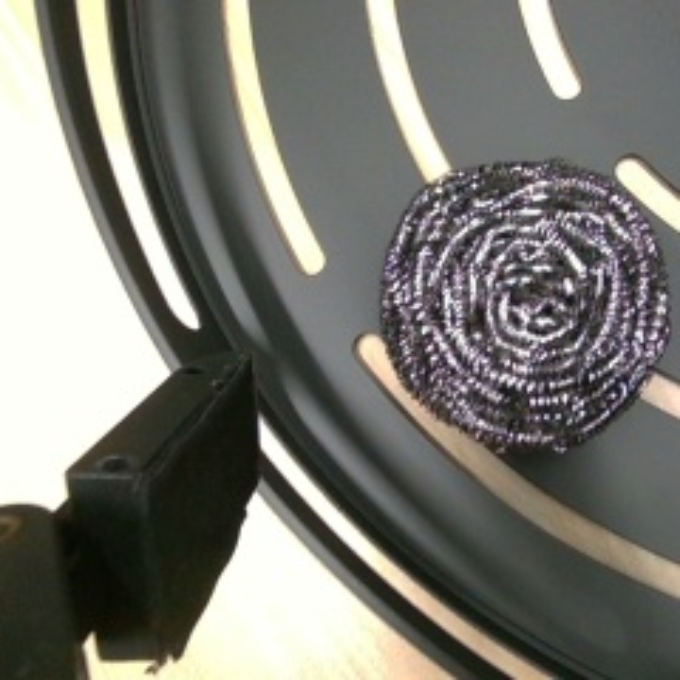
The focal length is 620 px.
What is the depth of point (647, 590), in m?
0.152
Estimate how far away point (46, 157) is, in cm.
17.5
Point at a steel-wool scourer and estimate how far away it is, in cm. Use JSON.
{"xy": [528, 301], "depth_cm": 12.0}
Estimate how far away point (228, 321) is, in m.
0.164
